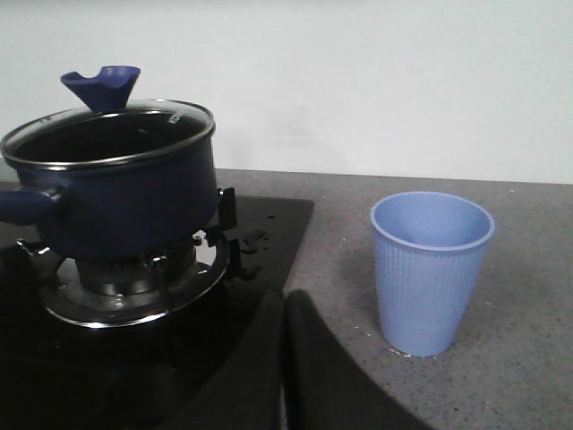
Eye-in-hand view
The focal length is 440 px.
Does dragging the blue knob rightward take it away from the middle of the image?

no

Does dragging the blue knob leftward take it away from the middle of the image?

yes

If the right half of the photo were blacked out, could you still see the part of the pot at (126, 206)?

yes

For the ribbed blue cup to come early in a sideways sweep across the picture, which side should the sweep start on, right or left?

right

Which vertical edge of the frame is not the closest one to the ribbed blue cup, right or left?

left

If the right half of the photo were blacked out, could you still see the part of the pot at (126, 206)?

yes

